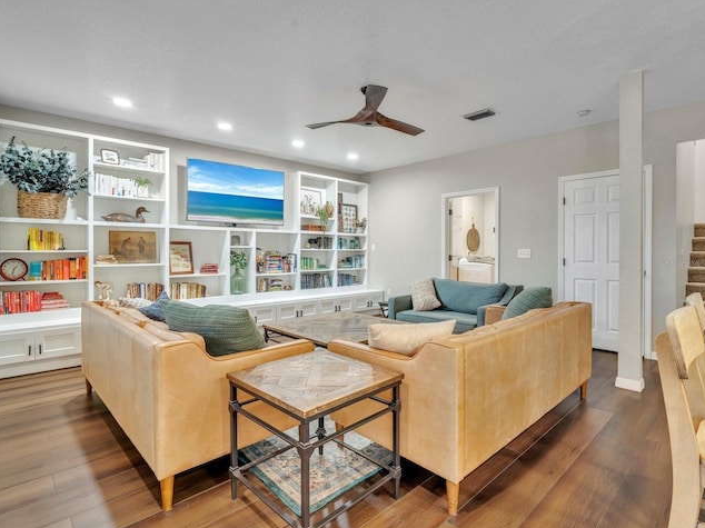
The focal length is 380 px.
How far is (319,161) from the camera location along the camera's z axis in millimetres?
6169

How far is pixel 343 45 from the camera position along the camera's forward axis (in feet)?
8.76

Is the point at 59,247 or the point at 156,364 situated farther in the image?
the point at 59,247

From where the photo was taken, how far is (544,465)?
209 cm

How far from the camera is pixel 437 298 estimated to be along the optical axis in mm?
5114

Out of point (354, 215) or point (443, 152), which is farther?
point (354, 215)

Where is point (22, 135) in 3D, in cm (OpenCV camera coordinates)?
(-339, -133, 389)

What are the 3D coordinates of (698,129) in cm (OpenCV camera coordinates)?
(339, -132, 370)

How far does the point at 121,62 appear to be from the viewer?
9.57 ft

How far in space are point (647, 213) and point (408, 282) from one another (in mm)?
3322

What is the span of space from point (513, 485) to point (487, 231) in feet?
20.5

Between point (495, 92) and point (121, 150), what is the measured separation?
419cm

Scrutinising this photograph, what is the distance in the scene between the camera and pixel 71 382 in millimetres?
3400

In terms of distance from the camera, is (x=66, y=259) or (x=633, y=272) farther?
(x=66, y=259)

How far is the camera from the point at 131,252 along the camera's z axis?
4.52 metres

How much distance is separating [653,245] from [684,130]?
3.80 feet

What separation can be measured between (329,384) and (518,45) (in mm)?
2640

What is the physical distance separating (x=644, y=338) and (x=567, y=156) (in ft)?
7.28

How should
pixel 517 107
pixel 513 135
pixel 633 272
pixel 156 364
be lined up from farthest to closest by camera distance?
pixel 513 135 > pixel 517 107 > pixel 633 272 > pixel 156 364

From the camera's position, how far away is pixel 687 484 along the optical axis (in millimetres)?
1338

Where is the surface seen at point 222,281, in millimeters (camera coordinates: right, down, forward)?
(-1797, 246, 5250)

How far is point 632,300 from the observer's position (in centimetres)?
316

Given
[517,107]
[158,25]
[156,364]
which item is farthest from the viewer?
[517,107]
